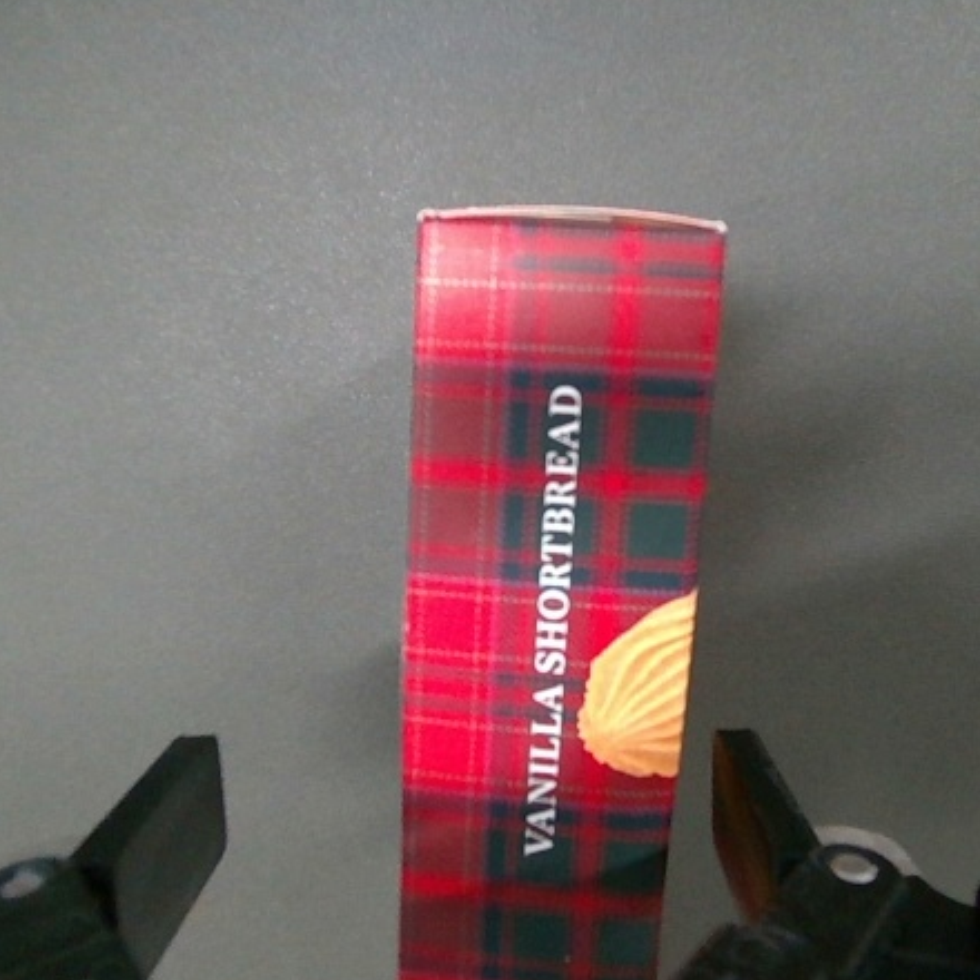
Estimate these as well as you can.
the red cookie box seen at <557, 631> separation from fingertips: 53 millimetres
